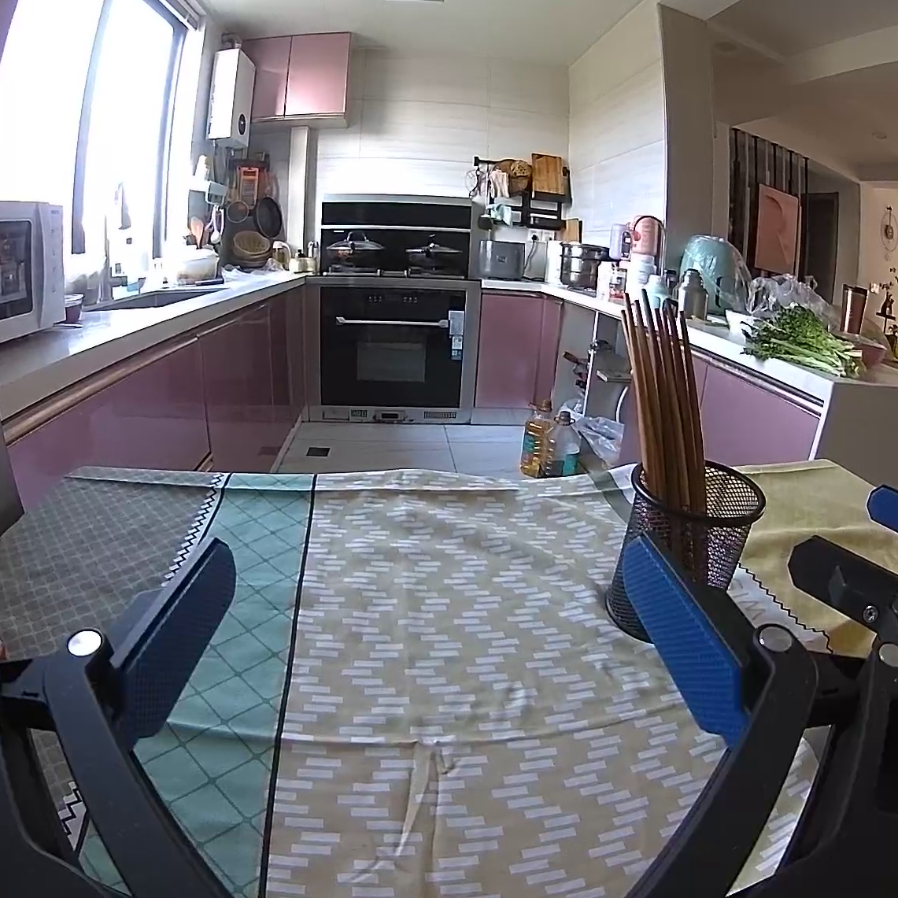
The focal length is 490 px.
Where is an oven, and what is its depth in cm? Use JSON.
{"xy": [395, 342], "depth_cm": 252.4}
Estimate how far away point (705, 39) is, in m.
1.473
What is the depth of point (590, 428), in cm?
183.6
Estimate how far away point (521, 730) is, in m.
0.197
